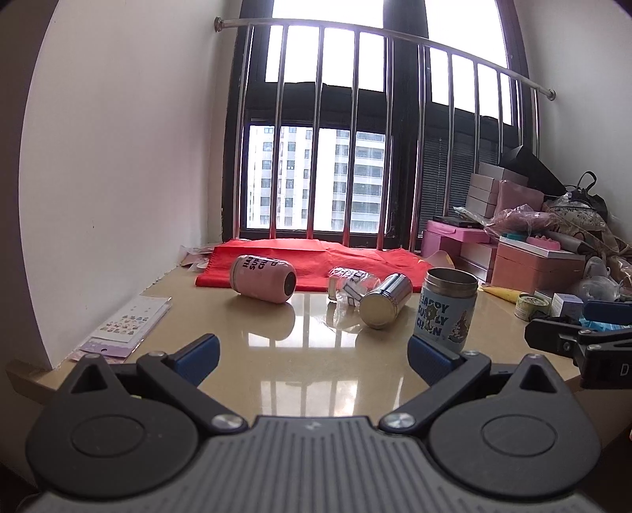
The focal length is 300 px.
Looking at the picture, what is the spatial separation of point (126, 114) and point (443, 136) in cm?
110.6

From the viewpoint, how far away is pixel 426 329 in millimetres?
369

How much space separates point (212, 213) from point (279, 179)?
28.5cm

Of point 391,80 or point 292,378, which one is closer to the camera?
point 292,378

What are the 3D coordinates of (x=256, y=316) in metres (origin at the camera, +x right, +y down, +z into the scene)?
(-0.097, 0.089, 0.490)

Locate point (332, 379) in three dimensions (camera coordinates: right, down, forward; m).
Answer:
(0.022, 0.137, 0.332)

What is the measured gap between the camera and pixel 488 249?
30.27 inches

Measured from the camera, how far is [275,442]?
2.05 inches

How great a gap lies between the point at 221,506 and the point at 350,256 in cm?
77.6

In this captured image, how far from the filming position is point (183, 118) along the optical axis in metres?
0.692

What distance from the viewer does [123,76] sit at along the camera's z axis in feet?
1.186

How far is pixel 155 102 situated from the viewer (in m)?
0.509

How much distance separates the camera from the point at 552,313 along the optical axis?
1.503 ft

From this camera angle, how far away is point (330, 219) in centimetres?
105.0

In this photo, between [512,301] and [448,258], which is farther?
[448,258]

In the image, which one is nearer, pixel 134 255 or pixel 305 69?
pixel 134 255

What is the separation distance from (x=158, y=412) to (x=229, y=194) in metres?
1.045

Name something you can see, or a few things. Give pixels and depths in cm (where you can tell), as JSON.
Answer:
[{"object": "light blue printed cup", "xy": [446, 309], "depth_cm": 34.5}, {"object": "clear cup", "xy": [348, 281]}, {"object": "red cloth", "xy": [316, 263], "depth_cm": 75.0}, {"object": "pink cup", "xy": [263, 278], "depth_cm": 52.0}, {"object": "beige table", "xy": [308, 379], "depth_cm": 33.0}, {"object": "steel cup", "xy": [385, 301], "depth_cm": 44.7}]
